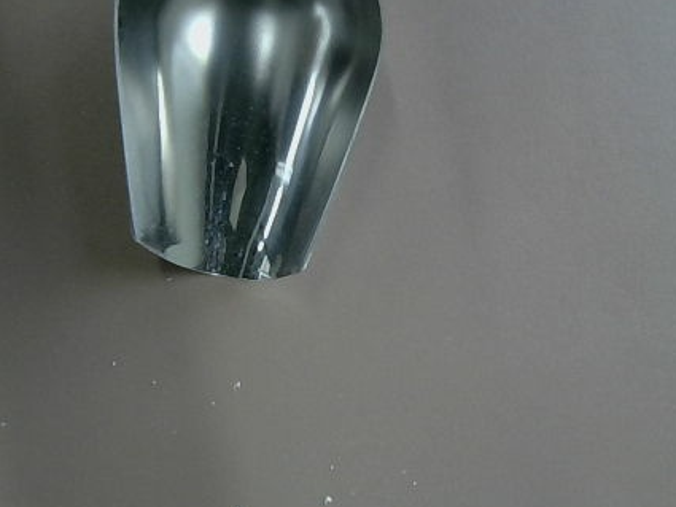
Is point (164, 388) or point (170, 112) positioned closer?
point (170, 112)

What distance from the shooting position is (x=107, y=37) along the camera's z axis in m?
0.30

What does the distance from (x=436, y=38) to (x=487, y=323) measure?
0.400ft

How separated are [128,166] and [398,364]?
0.452ft

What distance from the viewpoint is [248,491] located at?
0.32 metres

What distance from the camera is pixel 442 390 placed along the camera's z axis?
0.32 metres

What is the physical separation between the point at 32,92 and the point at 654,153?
0.855ft

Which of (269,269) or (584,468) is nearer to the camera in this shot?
(269,269)

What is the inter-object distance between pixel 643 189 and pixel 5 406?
0.29m

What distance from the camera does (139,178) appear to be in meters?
0.28

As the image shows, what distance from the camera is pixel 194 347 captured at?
316mm

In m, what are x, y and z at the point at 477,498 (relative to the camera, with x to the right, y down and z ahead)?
(0.061, 0.107, 0.321)

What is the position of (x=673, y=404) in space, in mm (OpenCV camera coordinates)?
(146, 66, 317)

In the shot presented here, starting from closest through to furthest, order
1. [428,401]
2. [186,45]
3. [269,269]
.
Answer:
1. [186,45]
2. [269,269]
3. [428,401]

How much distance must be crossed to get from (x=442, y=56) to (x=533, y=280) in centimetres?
10.2

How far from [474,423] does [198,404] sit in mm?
120

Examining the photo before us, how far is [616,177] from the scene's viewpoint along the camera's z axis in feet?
1.01

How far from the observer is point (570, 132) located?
1.005 feet

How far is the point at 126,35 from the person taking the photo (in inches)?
10.58

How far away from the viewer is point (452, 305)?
1.030 ft

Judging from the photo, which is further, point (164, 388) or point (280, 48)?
point (164, 388)

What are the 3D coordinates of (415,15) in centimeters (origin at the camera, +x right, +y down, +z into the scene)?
(3.2, -9.9, 30.2)

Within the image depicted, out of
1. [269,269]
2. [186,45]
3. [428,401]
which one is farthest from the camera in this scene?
[428,401]
